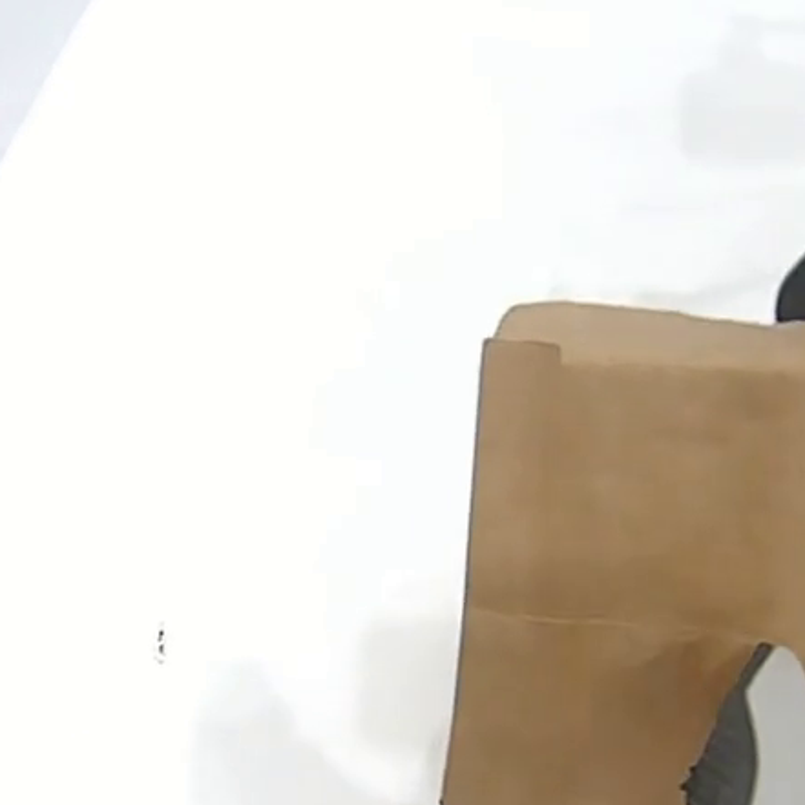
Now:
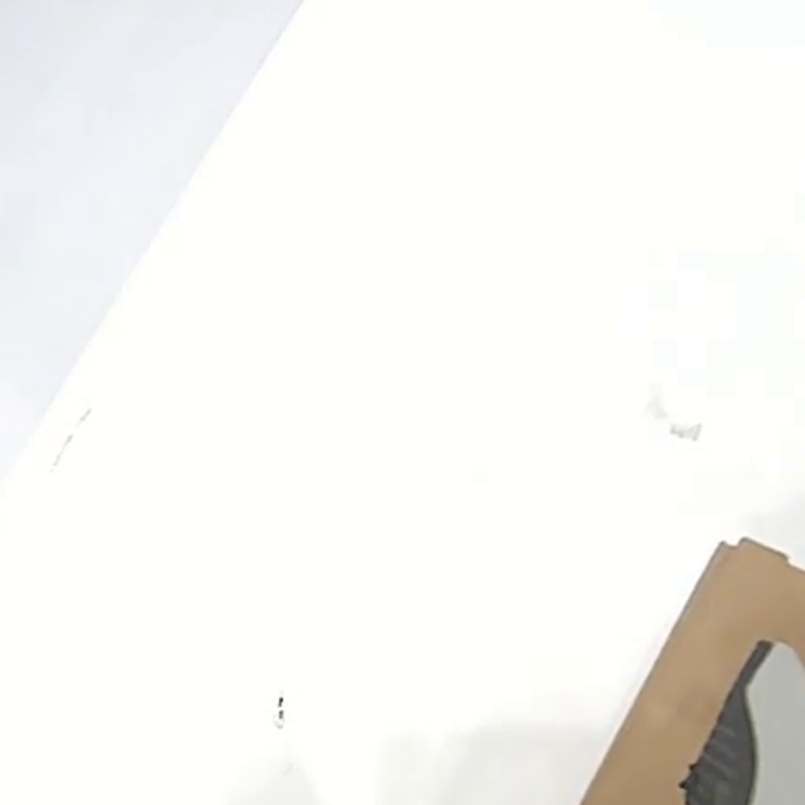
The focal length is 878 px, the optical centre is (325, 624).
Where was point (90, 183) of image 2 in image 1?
[20, 76]
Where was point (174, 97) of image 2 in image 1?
out of view
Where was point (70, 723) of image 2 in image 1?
out of view
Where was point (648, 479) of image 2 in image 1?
hidden
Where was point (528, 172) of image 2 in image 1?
[427, 21]
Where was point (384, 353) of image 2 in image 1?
[271, 235]
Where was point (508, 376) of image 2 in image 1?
[403, 254]
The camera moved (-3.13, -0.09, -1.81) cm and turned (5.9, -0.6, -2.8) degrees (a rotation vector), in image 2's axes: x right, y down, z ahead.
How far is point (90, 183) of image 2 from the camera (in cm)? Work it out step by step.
In image 1: (20, 76)
Lens distortion: too large to triangulate
Estimated depth: about 145.9 cm
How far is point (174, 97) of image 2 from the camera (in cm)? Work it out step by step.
In image 1: out of view, so can't triangulate
Estimated depth: about 149.6 cm
